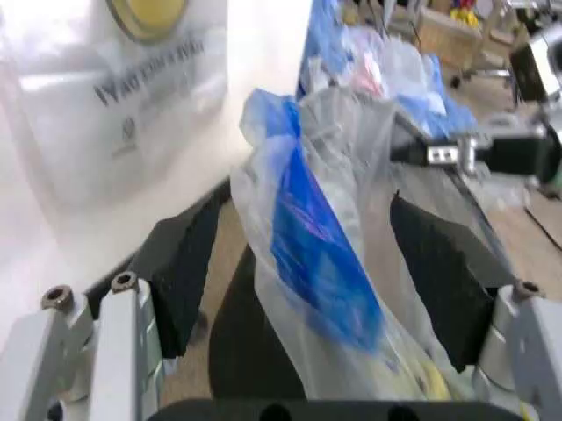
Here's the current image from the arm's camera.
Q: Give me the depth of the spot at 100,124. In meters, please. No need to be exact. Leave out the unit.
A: 0.29
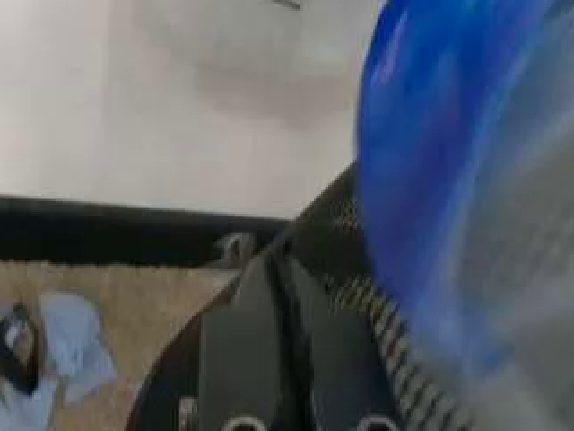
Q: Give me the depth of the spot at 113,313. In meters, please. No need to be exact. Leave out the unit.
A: 0.47
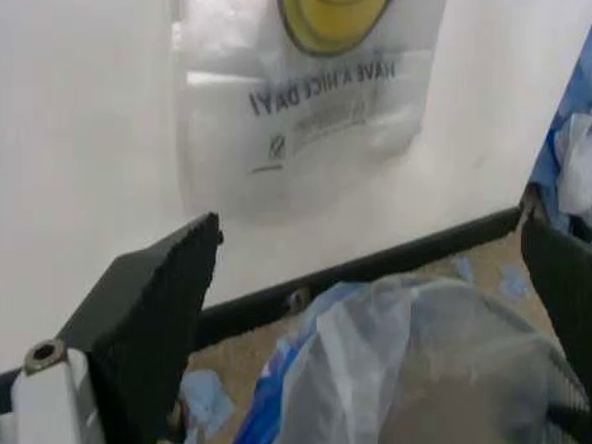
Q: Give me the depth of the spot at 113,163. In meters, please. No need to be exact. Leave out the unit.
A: 0.40
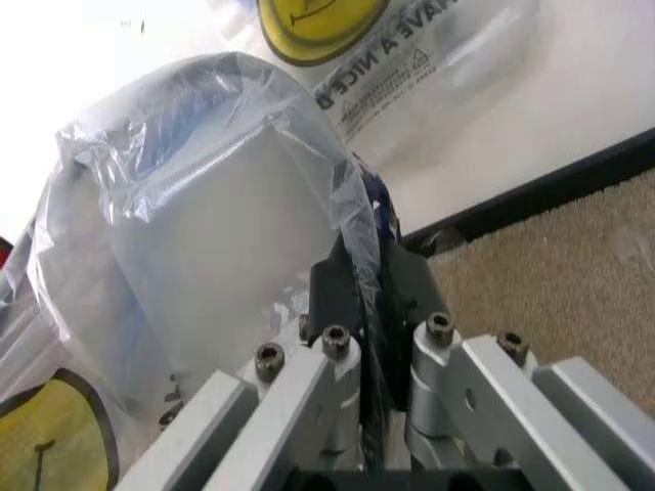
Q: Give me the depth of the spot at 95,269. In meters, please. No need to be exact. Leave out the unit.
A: 0.17
